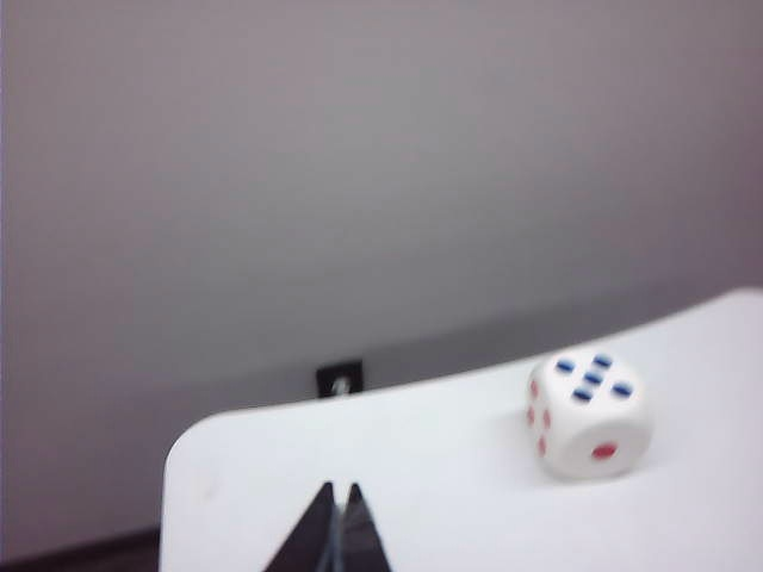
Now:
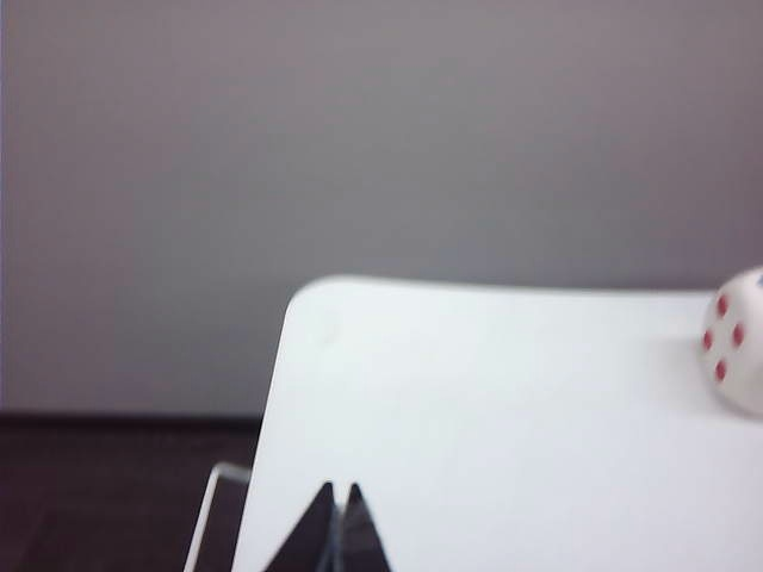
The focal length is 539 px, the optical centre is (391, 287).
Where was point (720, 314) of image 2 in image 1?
[534, 396]
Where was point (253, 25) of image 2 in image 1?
[84, 163]
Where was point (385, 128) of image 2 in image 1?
[238, 233]
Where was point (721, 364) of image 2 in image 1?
[542, 440]
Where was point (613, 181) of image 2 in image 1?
[452, 245]
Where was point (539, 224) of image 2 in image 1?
[398, 291]
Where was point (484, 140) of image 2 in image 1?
[333, 229]
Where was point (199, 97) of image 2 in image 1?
[38, 235]
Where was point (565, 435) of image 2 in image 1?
[431, 535]
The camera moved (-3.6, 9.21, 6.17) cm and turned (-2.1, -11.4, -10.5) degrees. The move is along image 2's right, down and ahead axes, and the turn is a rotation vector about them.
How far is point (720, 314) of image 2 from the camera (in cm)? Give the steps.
In image 1: (534, 396)
Lens distortion: small
Corrected for the turn = (534, 396) rotated by (2.1, 11.4, 10.5) degrees = (632, 419)
Parallax in y = 419 - 314 = 105 px
Pixels from centre = 419 - 287 = 132 px
Depth = (focal length * move down - pixels from centre * move ahead) / parallax = (539 * 9.21 - 132 * 6.17) / 105 = (4964.19 - 814.44) / 105 = 4149.75 / 105 = 39.5 cm
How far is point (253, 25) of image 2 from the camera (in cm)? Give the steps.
In image 1: (84, 163)
Lens distortion: small
Corrected for the turn = (84, 163) rotated by (2.1, 11.4, 10.5) degrees = (237, 112)
Parallax in y = 112 - 25 = 87 px
Pixels from centre = 112 - 287 = -175 px
Depth = (focal length * move down - pixels from centre * move ahead) / parallax = (539 * 9.21 - (-175) * 6.17) / 87 = (4964.19 - (-1079.75)) / 87 = 6043.94 / 87 = 69.5 cm
